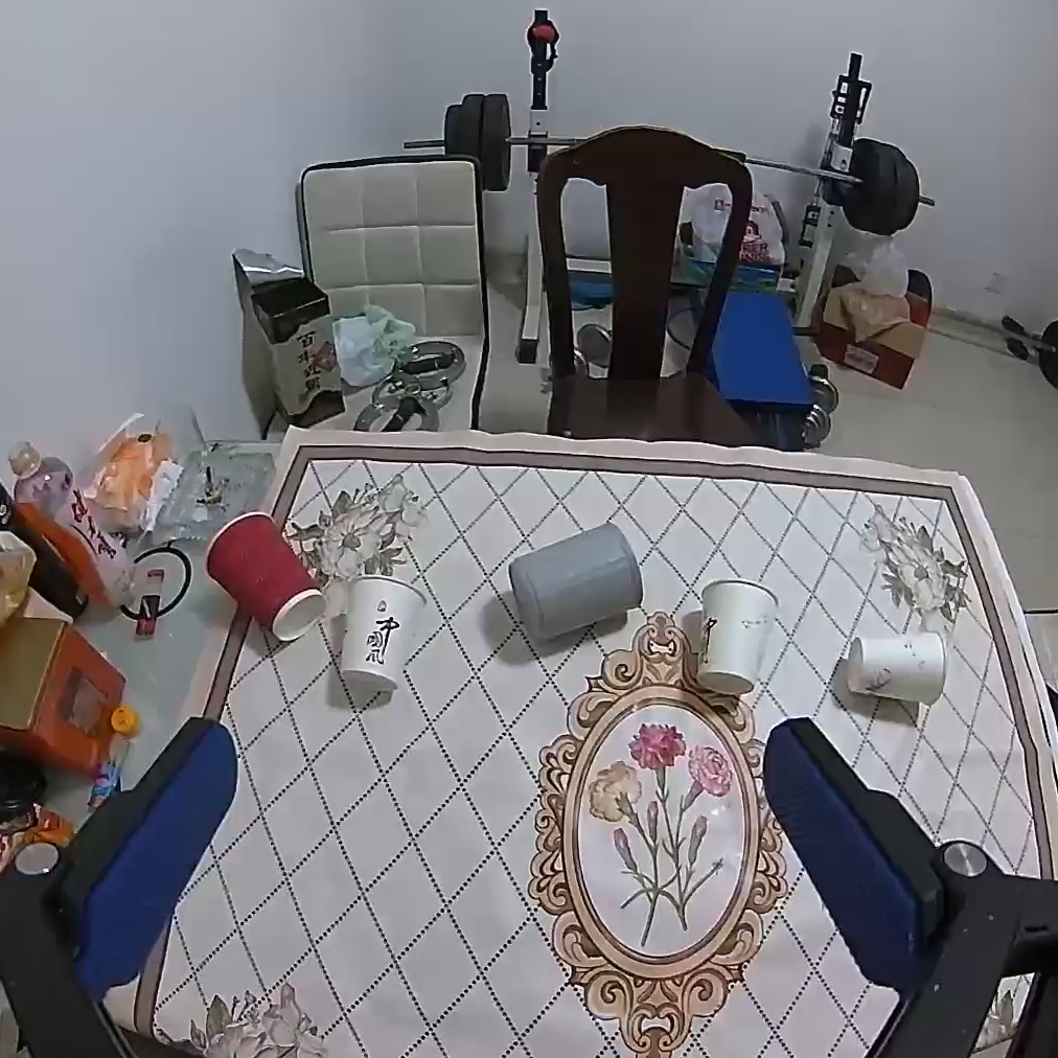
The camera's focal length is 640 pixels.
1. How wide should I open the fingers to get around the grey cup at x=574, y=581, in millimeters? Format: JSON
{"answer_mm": 114}
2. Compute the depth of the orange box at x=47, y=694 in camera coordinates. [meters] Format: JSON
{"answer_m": 0.448}
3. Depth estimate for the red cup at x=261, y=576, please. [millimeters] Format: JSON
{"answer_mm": 569}
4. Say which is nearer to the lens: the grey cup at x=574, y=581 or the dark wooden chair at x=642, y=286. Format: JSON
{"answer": "grey cup"}
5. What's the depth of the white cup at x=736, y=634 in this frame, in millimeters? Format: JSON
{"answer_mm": 523}
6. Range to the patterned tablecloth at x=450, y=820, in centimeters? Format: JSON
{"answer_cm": 49.1}
